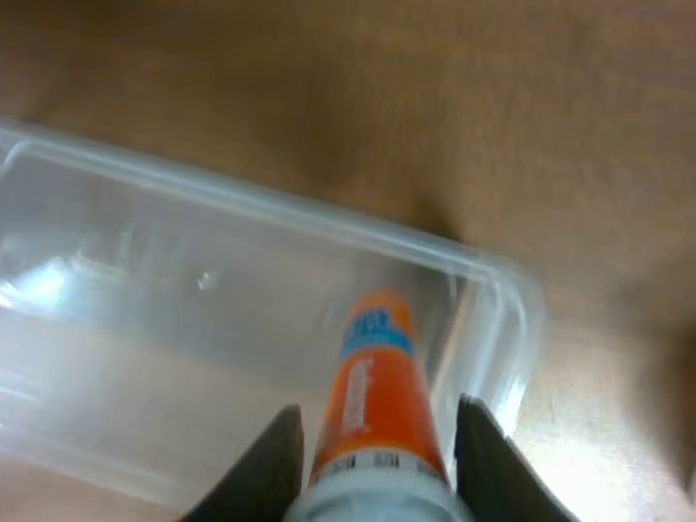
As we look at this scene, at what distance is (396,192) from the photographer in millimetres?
261

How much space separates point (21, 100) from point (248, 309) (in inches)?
7.15

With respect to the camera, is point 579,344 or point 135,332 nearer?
point 579,344

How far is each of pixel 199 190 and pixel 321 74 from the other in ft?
0.31

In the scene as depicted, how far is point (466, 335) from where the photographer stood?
0.888ft

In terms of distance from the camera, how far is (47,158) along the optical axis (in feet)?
0.93

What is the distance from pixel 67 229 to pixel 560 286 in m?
0.29

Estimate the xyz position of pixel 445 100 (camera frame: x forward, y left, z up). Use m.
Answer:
(0.249, -0.052, 0.086)

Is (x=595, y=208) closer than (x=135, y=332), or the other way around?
(x=595, y=208)

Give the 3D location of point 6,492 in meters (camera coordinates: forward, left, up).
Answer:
(0.331, 0.237, -0.161)

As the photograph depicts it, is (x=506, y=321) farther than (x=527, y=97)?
Yes

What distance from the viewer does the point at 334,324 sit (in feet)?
0.92

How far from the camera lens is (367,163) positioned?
10.25 inches

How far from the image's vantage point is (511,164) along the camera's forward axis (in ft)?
0.82

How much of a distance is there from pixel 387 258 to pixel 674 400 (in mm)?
184

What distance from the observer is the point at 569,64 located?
0.24 meters

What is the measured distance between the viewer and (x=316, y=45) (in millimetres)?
253
